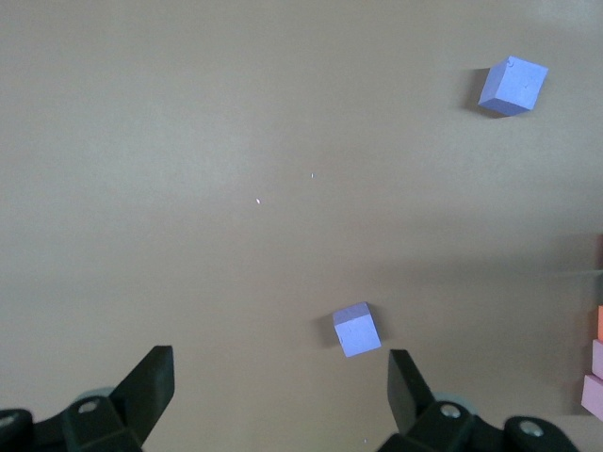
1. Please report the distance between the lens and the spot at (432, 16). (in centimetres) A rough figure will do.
Approximately 58 centimetres.
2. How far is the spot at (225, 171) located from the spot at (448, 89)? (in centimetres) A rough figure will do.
About 39 centimetres.
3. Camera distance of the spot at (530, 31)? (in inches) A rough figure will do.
I'd say 23 inches.
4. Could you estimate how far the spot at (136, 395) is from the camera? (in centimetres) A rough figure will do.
It's about 12 centimetres away.
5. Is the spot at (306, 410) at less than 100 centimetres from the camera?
yes
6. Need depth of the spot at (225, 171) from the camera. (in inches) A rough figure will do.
Roughly 24 inches from the viewpoint.
